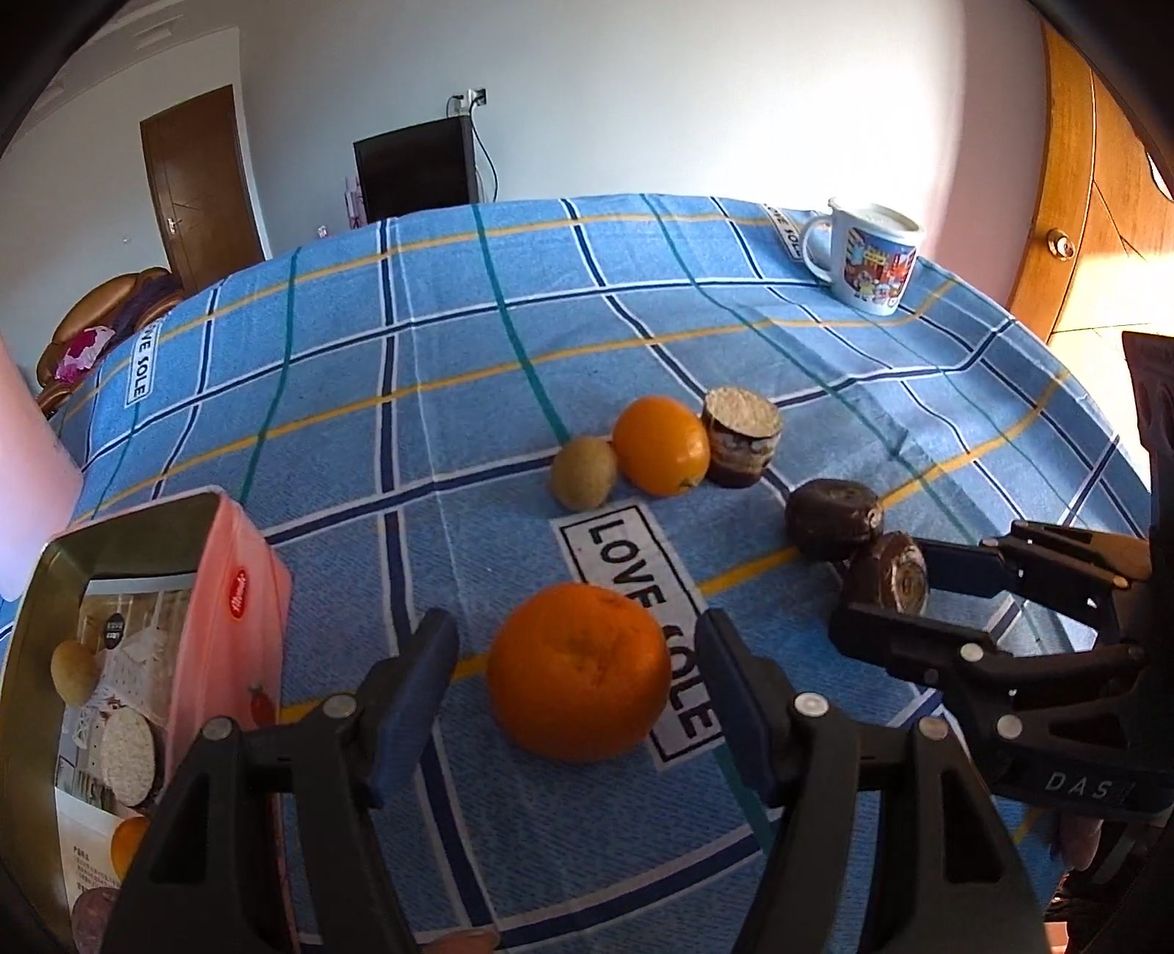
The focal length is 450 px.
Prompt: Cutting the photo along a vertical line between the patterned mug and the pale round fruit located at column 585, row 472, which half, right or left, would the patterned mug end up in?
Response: right

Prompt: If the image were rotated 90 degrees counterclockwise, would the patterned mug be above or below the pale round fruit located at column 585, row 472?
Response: above

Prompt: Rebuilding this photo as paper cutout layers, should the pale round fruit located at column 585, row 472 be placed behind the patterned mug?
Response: no

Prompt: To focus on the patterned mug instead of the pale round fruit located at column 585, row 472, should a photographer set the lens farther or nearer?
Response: farther

